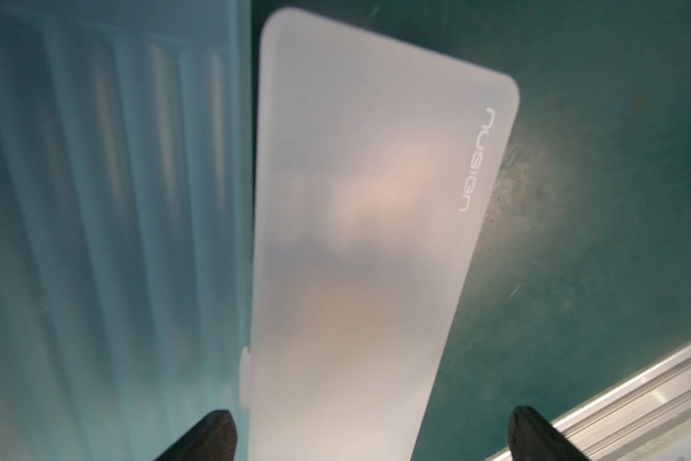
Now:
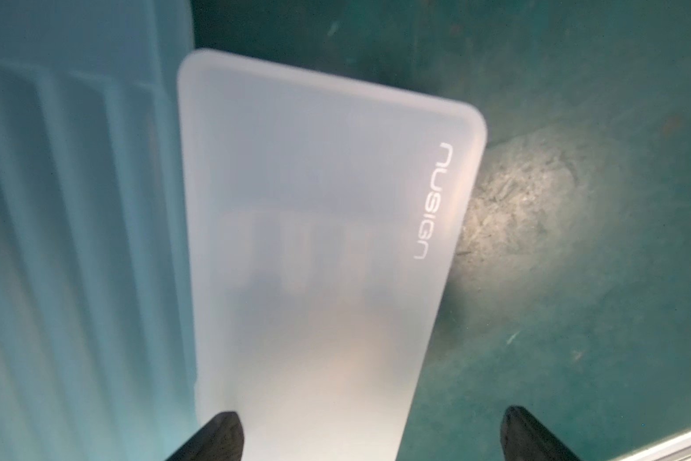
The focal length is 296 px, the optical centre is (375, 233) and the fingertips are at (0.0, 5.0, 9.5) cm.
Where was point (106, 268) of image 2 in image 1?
[164, 233]
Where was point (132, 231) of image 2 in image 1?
[194, 195]
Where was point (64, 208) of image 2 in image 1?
[130, 173]
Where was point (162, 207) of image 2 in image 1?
[224, 170]
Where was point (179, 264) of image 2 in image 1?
[236, 227]
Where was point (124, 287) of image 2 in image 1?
[180, 252]
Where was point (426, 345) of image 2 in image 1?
[456, 305]
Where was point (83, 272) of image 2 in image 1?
[143, 239]
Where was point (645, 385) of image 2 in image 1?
[617, 328]
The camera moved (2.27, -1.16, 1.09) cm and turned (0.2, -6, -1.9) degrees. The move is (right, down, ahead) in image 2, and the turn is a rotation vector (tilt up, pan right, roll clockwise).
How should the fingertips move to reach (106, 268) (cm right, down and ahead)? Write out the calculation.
Match in image 1: (164, 233)
Lens distortion: small
With the camera's turn undone = (164, 233) rotated by (-0.2, 6, 1.9) degrees = (208, 228)
Disparity in x = 208 - 106 = 102 px
Pixels from centre = 208 - 375 = -167 px
Depth = (focal length · move right - pixels from centre · move ahead) / disparity = (296 · 2.27 - (-167) · 1.09) / 102 = (671.92 - (-182.03)) / 102 = 853.95 / 102 = 8.4 cm
Right of the camera = (x - centre x) · depth / focal length = (106 - 375) · 8.4 / 296 = -7.6 cm
Down from the camera = (y - centre y) · depth / focal length = (268 - 233) · 8.4 / 296 = 1.0 cm
Offset = (right, down, depth) - fingertips = (-7.6, 1.0, 8.4) - (0.0, 5.0, 9.5) = (-7.6, -4.0, -1.1) cm
If I closed now, would that point be between the fingertips? no
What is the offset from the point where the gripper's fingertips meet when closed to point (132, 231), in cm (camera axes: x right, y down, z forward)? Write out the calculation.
Match in image 1: (194, 195)
Lens distortion: small
With the camera's turn undone = (194, 195) rotated by (-0.2, 6, 1.9) degrees = (235, 193)
Disparity in x = 235 - 132 = 103 px
Pixels from centre = 235 - 375 = -140 px
Depth = (focal length · move right - pixels from centre · move ahead) / disparity = (296 · 2.27 - (-140) · 1.09) / 103 = (671.92 - (-152.6)) / 103 = 824.52 / 103 = 8.0 cm
Right of the camera = (x - centre x) · depth / focal length = (132 - 375) · 8.0 / 296 = -6.6 cm
Down from the camera = (y - centre y) · depth / focal length = (231 - 233) · 8.0 / 296 = -0.1 cm
Offset = (right, down, depth) - fingertips = (-6.6, -0.1, 8.0) - (0.0, 5.0, 9.5) = (-6.6, -5.1, -1.5) cm
If I closed now, would that point be between the fingertips? no
